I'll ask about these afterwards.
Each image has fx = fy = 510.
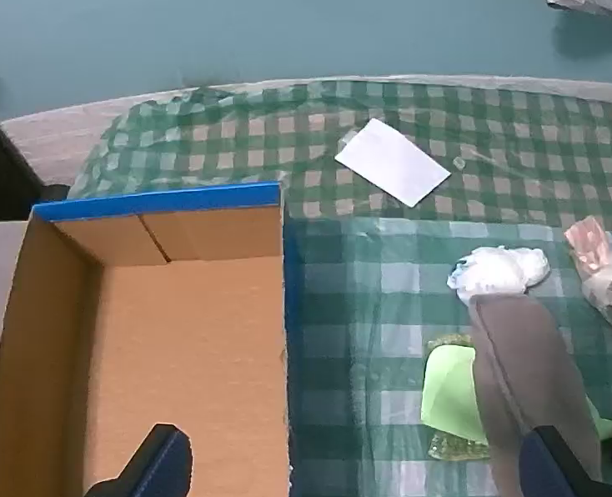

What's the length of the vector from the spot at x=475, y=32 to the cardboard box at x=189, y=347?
75.7 cm
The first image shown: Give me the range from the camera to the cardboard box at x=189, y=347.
43.5 cm
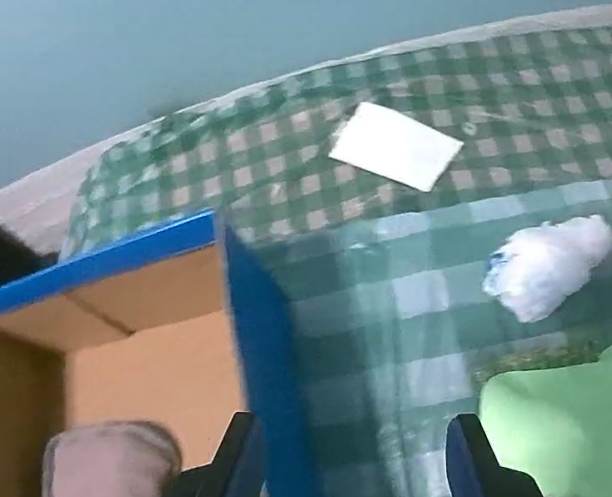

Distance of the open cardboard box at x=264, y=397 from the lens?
23.7 cm
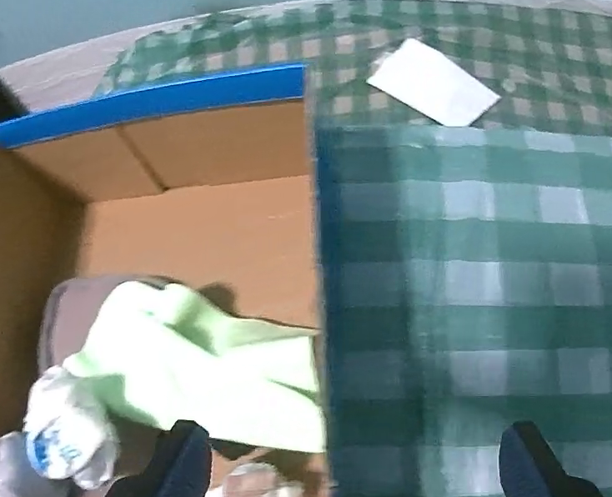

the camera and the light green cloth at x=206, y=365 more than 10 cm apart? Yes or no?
Yes
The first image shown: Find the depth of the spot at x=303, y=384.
41.0 cm
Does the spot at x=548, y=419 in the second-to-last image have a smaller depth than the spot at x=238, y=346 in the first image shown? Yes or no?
Yes
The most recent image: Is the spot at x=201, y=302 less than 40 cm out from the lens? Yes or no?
Yes
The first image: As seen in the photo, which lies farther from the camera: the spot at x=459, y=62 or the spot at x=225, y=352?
The spot at x=459, y=62
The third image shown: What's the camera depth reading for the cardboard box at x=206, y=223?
35.5 cm
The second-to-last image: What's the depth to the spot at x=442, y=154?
75.2 cm
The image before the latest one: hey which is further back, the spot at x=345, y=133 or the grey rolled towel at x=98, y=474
The spot at x=345, y=133
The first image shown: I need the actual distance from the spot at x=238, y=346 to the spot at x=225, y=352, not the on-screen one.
1.2 cm
